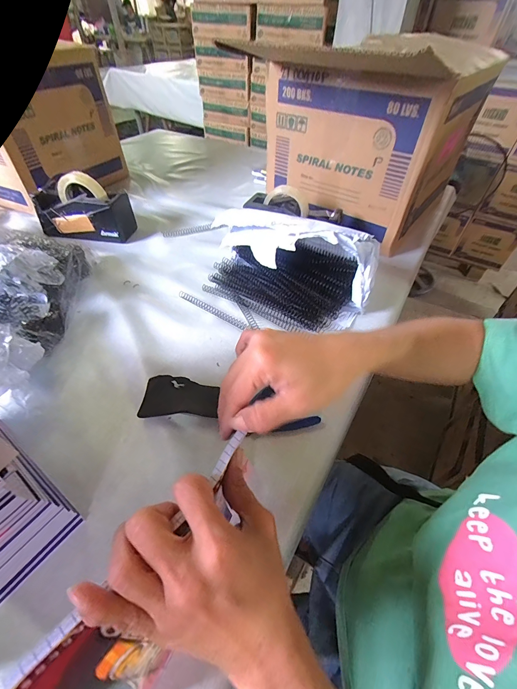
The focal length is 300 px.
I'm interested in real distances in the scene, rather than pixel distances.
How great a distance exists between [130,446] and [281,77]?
673 mm

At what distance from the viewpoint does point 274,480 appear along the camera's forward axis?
32.9 centimetres

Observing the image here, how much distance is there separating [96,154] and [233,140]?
1316 mm

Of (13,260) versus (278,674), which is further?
(13,260)

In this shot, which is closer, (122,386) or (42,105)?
(122,386)

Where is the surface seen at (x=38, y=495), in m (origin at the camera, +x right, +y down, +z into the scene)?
(-0.195, 0.134, 0.264)

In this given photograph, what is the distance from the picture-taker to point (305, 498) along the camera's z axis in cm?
31.7

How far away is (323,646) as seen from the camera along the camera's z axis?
13.38 inches

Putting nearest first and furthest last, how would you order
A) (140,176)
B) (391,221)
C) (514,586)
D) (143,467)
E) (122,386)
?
(514,586) → (143,467) → (122,386) → (391,221) → (140,176)

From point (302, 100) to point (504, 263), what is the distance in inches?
72.75

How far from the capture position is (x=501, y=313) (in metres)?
1.13

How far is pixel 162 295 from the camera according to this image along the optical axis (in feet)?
1.80

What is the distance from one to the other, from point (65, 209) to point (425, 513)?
0.85 meters

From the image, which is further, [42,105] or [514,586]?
[42,105]

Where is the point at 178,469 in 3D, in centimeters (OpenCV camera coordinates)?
(-9.1, 14.2, 33.9)

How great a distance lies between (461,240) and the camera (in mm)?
1777

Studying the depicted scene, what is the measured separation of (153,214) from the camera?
2.486 feet

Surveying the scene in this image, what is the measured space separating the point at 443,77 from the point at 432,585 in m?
0.59

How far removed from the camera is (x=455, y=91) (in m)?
0.42

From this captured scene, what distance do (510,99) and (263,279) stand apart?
5.644 ft

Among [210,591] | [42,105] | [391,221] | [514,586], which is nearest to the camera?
[210,591]

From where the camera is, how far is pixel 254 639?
0.547 ft

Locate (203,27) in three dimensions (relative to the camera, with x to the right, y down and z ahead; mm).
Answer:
(-272, -1580, 1485)
